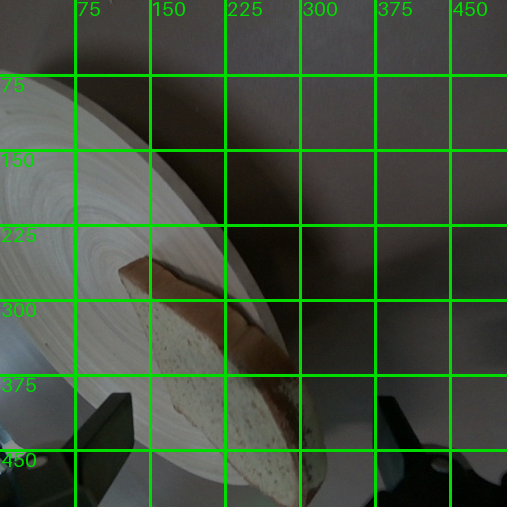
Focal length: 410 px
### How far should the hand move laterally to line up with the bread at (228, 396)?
Around 14 millimeters left.

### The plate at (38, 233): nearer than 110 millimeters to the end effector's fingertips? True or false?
False.

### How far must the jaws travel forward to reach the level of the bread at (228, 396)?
Still 21 millimeters.

